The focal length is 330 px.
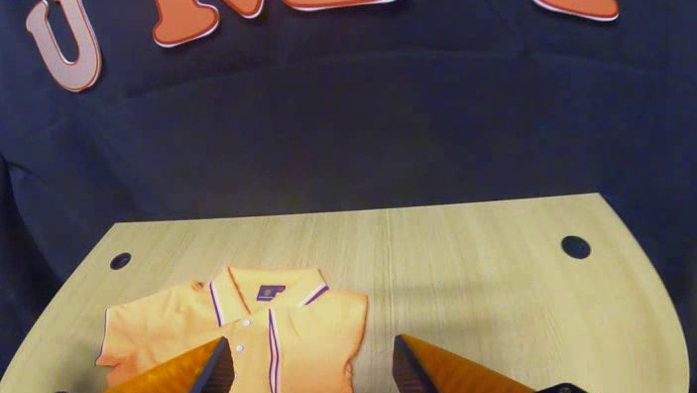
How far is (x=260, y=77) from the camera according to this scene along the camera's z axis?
15.33 inches

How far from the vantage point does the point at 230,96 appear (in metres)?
0.412

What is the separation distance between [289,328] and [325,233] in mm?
204

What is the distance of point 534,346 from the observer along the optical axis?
0.903 feet

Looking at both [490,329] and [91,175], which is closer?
[490,329]

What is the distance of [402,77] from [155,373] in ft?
1.338

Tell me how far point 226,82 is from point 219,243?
30.7 cm

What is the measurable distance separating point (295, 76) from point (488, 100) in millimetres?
257

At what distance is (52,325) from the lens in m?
0.339

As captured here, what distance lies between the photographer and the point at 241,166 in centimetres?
50.1

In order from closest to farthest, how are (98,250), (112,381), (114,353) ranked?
(112,381) < (114,353) < (98,250)

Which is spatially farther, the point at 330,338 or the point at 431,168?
the point at 431,168

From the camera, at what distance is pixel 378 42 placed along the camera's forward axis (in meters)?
0.347

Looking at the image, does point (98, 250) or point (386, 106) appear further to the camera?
point (98, 250)

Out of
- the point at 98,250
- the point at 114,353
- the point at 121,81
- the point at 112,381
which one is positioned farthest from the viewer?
the point at 98,250

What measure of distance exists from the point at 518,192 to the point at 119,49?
0.698 metres

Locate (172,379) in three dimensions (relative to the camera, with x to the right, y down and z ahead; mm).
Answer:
(-64, 79, 89)

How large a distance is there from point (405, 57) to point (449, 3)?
10.1cm

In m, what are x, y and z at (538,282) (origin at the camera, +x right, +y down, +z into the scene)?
(0.256, 0.121, 0.354)

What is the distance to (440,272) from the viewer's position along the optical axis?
1.325 ft

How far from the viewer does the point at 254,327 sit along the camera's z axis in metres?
0.347

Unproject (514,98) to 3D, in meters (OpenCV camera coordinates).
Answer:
(0.229, -0.150, 0.377)

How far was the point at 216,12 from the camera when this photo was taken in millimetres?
319
